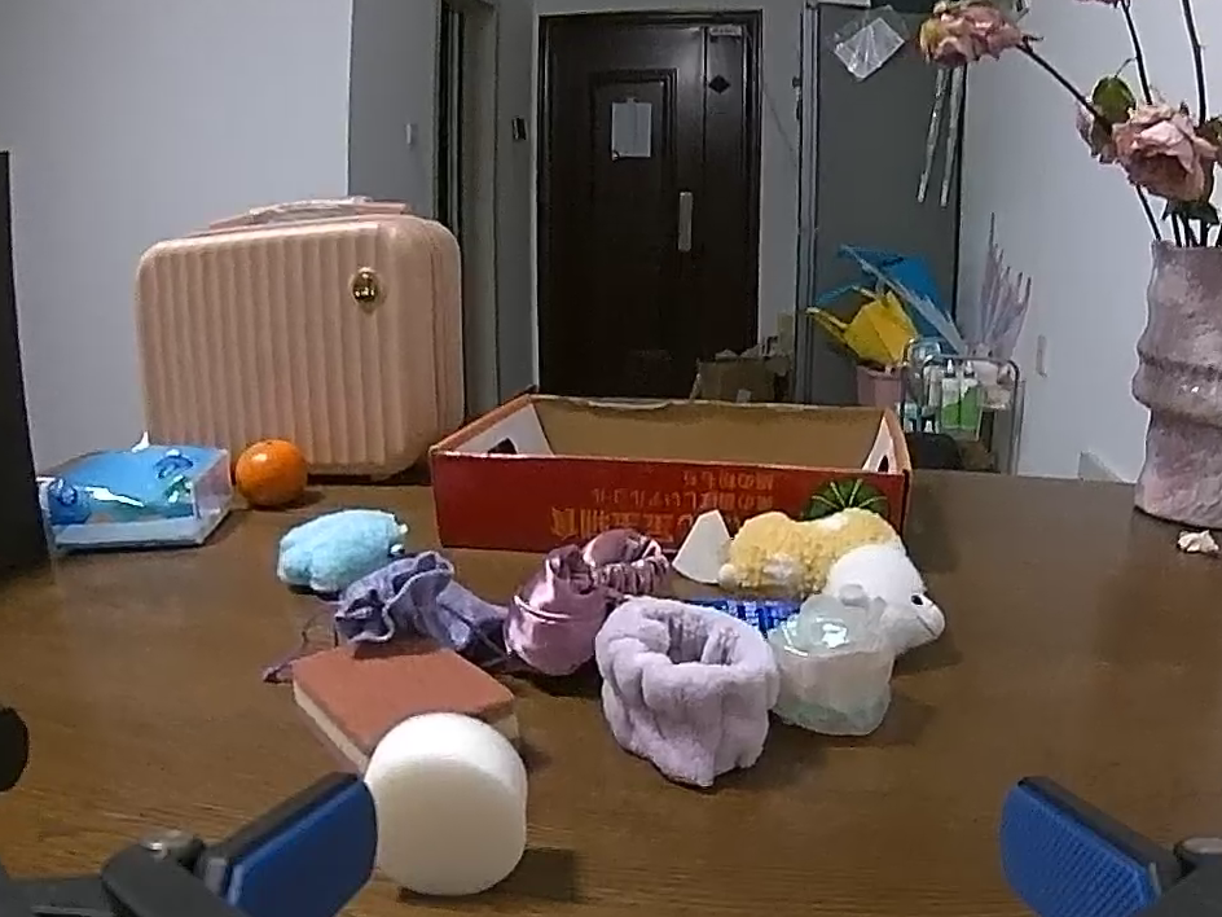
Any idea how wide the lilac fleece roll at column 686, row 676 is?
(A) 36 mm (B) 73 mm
B
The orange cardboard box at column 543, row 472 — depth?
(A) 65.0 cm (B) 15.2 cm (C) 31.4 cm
A
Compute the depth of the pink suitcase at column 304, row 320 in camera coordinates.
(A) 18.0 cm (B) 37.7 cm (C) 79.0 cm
C
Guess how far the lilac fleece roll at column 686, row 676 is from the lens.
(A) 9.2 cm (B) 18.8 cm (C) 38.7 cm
C
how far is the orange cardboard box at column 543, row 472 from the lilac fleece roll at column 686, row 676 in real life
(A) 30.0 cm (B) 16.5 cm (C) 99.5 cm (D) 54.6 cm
A
